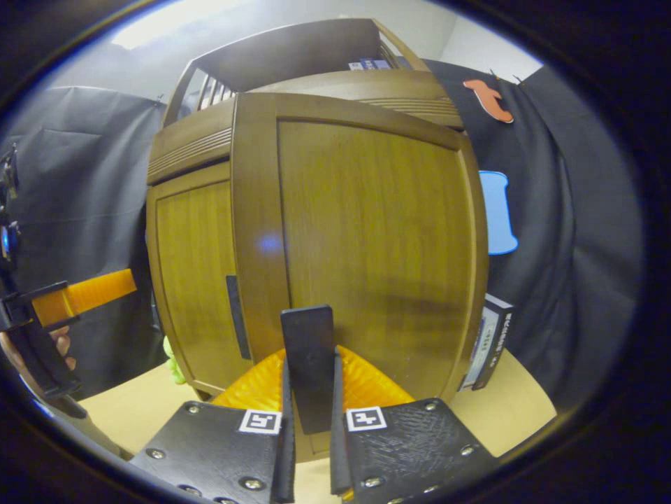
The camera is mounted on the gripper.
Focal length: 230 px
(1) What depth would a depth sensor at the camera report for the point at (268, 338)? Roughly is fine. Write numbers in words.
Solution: Fourteen centimetres
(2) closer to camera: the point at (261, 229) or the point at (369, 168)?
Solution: The point at (261, 229)
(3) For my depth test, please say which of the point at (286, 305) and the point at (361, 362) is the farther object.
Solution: The point at (286, 305)
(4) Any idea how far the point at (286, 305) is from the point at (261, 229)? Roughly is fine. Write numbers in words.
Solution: Six centimetres
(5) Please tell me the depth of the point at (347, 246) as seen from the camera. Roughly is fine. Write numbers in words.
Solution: Sixteen centimetres
